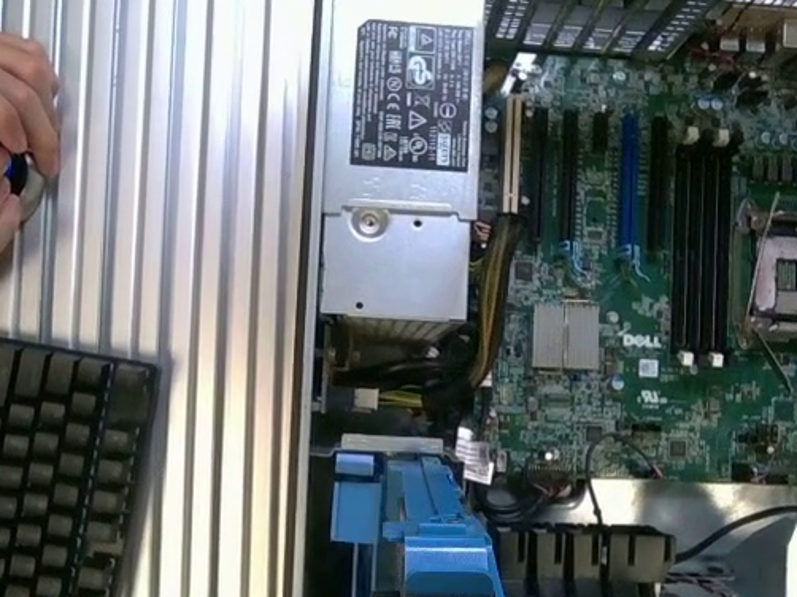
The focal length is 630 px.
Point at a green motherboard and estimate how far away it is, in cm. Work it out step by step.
Position in the image: (781, 410)
Edge pixels: (691, 480), (701, 59)
Apparent size = sqrt((701 - 691)^2 + (480 - 59)^2) = 421 px
Physical size: about 28.5 cm
Depth = focal length * physical size / apparent size = 630 * 28.5 / 421 = 42.6 cm
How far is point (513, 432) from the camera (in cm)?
40.7
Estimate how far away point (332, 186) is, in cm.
26.0
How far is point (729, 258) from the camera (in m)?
0.41
